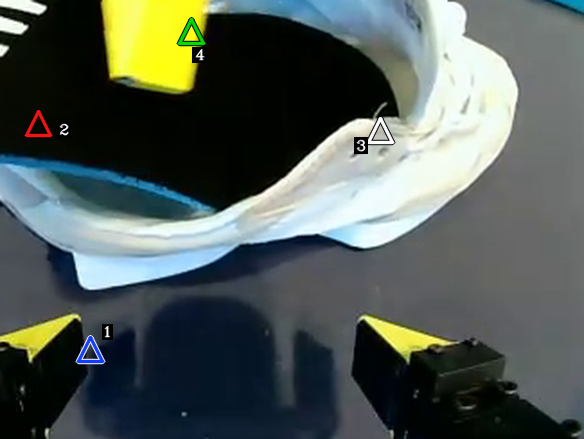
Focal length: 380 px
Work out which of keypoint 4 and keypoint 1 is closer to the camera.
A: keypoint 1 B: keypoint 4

B

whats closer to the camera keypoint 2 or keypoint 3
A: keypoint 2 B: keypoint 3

A

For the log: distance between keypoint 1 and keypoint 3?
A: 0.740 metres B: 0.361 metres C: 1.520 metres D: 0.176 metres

D

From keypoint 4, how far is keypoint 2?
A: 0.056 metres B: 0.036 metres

B

